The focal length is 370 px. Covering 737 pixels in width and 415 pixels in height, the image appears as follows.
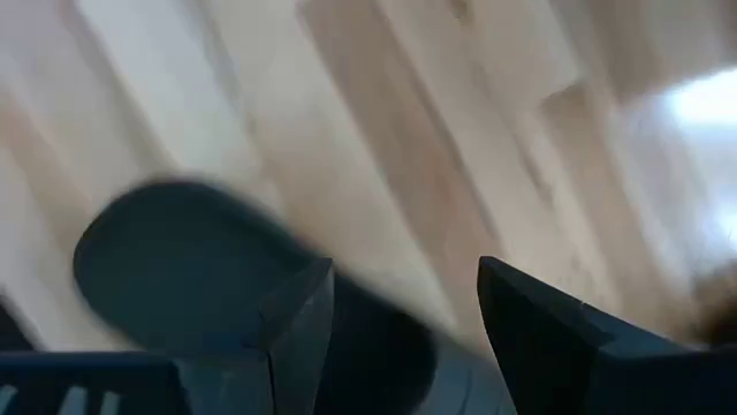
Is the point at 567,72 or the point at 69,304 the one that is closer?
the point at 69,304

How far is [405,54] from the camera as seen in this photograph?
0.650ft

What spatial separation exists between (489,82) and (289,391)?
191mm

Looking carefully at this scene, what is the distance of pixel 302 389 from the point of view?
0.075 metres

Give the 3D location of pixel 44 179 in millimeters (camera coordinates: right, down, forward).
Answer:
(-154, -14, 172)

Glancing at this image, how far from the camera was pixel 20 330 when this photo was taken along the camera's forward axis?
17.4cm

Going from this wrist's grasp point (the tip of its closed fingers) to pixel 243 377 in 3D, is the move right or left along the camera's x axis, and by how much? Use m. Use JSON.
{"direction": "left", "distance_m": 0.028}

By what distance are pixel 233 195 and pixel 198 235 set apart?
2.6 centimetres

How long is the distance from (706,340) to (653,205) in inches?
4.00

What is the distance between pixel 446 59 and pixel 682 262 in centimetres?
20.2

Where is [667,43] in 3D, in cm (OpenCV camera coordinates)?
(17.8, -10.2, 22.7)

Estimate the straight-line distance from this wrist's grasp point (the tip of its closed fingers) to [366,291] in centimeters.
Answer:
9.9

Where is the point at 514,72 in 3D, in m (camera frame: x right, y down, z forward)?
(0.077, -0.077, 0.210)

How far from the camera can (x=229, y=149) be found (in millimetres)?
185

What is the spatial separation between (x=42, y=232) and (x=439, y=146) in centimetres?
19.8

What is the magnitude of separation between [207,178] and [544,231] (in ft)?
0.616

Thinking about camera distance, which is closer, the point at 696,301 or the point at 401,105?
the point at 401,105

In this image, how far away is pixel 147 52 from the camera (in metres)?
0.176

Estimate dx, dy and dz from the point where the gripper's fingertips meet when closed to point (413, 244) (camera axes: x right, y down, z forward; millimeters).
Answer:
(10, 1, 97)

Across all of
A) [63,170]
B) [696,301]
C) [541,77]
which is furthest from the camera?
[696,301]

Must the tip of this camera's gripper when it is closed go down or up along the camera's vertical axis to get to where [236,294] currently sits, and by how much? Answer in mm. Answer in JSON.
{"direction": "down", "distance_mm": 25}

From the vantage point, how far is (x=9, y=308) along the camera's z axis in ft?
0.563

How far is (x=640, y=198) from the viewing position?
0.759 feet

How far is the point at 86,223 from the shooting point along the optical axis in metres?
0.176

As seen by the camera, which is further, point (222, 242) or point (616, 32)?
point (616, 32)

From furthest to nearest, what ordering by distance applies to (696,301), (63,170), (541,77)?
1. (696,301)
2. (541,77)
3. (63,170)

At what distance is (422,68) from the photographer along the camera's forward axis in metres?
0.200
